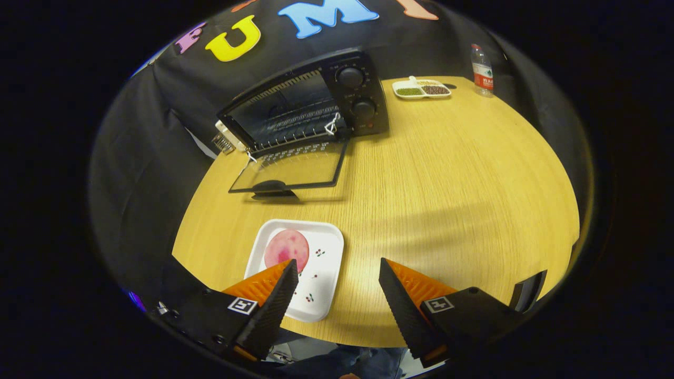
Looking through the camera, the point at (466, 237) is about 14.7 cm away.
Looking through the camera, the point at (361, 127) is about 28.4 cm away.
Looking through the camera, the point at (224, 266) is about 23.8 cm away.
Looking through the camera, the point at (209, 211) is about 36.6 cm away.
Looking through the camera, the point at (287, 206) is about 26.9 cm away.
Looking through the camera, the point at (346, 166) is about 27.5 cm away.
